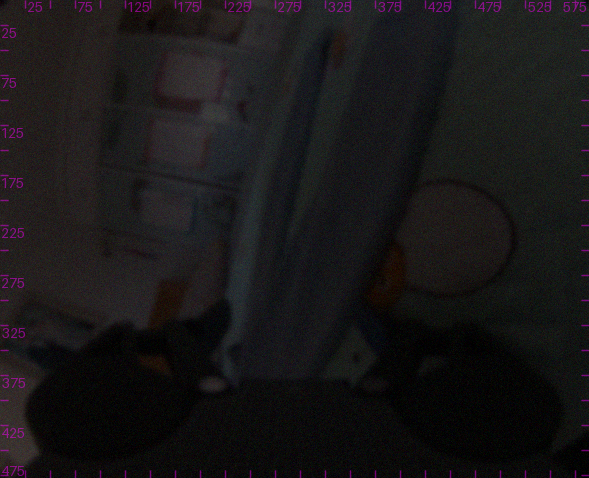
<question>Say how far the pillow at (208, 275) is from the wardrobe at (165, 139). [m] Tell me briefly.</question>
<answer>About 1.58 m apart.</answer>
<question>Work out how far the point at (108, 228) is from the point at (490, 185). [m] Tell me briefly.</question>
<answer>Straight line: 3.35 m.</answer>
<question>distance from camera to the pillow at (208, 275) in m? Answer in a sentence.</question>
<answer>The depth is 1.56 m.</answer>
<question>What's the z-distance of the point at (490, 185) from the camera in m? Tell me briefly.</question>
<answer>Somewhere near 0.10 m.</answer>
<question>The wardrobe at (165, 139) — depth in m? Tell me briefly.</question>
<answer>2.33 m.</answer>
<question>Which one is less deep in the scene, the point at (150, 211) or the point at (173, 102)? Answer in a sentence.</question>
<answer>The point at (173, 102) is closest.</answer>
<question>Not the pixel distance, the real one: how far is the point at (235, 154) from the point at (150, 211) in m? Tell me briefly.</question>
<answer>Just about 1.10 m.</answer>
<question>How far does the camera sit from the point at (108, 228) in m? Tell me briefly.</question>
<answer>Estimated at 2.62 m.</answer>
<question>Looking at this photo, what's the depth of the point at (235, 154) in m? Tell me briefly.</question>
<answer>2.53 m.</answer>
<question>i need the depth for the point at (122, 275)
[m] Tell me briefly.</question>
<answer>About 2.16 m from the camera.</answer>
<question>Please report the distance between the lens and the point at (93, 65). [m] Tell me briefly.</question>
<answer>Around 1.71 m.</answer>
